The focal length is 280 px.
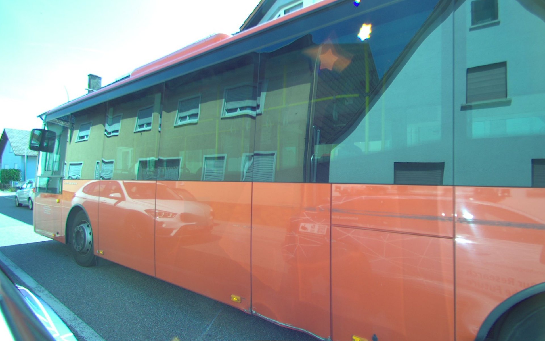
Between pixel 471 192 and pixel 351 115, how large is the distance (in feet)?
2.91

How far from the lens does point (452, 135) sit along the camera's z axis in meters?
1.80

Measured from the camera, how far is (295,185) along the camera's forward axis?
220 cm

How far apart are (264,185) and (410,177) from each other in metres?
1.16

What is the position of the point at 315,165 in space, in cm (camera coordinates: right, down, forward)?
(37, -3, 220)

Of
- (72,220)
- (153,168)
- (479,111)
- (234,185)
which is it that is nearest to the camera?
(479,111)

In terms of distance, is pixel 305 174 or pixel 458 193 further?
pixel 305 174

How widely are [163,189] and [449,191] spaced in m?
2.81

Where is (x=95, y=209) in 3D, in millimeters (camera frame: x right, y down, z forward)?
(-2606, 583, 4279)

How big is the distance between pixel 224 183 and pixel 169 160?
1017mm

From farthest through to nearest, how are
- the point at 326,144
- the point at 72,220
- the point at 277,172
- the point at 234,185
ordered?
1. the point at 72,220
2. the point at 234,185
3. the point at 277,172
4. the point at 326,144

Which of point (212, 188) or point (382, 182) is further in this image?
point (212, 188)

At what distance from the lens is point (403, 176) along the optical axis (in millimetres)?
1777

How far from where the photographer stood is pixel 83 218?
4.82m

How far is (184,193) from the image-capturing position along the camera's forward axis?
9.99 ft

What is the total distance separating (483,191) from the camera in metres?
1.53

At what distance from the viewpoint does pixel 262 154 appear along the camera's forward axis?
2.54 meters

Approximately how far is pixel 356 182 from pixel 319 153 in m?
0.40

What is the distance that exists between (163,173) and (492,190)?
9.93 ft

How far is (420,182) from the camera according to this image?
1.72 m

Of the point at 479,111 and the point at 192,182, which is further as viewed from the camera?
the point at 192,182

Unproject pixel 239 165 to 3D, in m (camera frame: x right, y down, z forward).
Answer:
(-0.26, -0.04, 2.56)

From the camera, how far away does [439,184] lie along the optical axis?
1.67 meters
